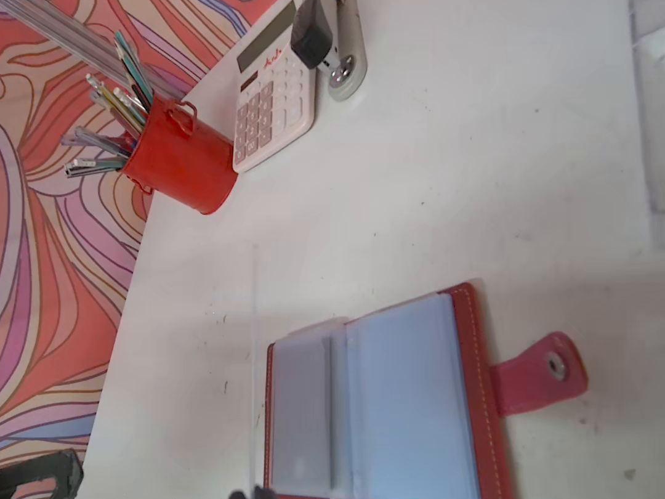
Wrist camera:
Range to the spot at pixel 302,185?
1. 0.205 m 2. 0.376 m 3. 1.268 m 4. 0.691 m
2
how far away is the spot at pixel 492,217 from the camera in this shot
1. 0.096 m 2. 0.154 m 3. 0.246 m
3
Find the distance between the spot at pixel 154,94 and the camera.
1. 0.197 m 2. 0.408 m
2
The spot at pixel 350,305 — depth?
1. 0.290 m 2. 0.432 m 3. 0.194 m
1
